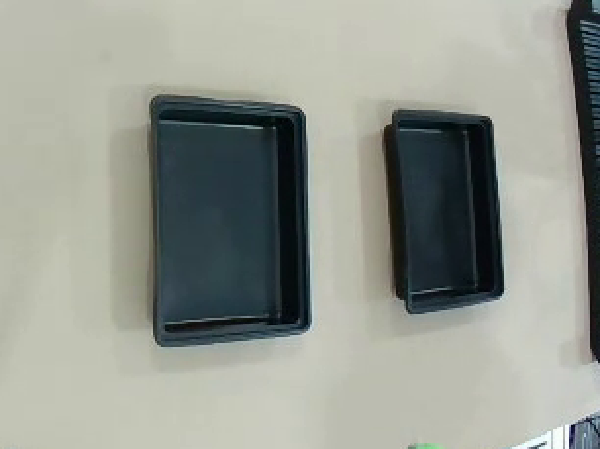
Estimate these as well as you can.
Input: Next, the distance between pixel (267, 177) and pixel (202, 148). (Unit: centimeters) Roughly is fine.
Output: 6 centimeters
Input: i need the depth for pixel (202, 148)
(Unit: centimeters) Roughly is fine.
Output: 57 centimeters
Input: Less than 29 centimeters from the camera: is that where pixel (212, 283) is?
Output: no
